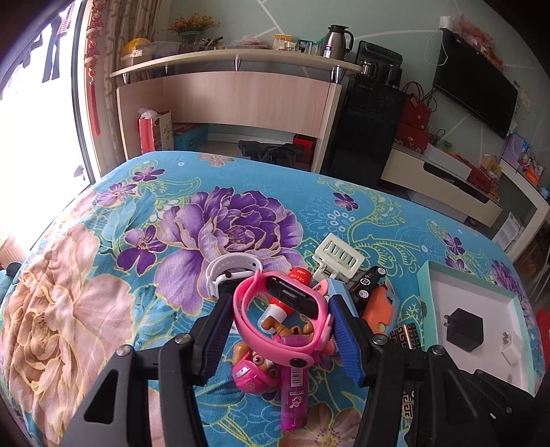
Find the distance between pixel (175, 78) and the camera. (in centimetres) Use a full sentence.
Pixel (175, 78) lies at roughly 103.0 centimetres from the camera.

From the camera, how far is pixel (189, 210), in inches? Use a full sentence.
From the viewpoint of this photo, pixel (189, 210) is 10.9 inches away.

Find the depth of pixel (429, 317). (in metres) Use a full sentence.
From where the picture was taken, pixel (429, 317) is about 0.185 metres away.

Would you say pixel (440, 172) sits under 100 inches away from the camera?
Yes.

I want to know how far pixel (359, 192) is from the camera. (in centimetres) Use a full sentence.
The distance between the lens and pixel (359, 192) is 36.4 centimetres.

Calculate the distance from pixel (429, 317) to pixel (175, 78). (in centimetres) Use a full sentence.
Pixel (175, 78) lies at a distance from pixel (429, 317) of about 176.8 centimetres.

